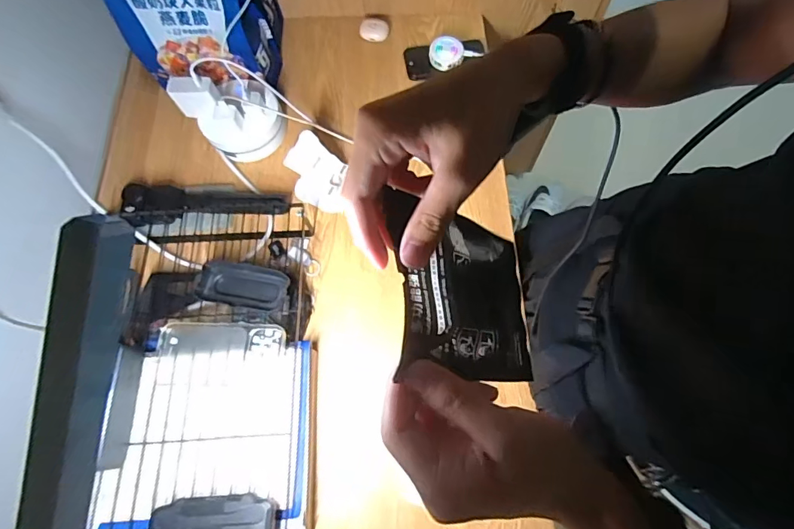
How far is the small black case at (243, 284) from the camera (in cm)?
58.7
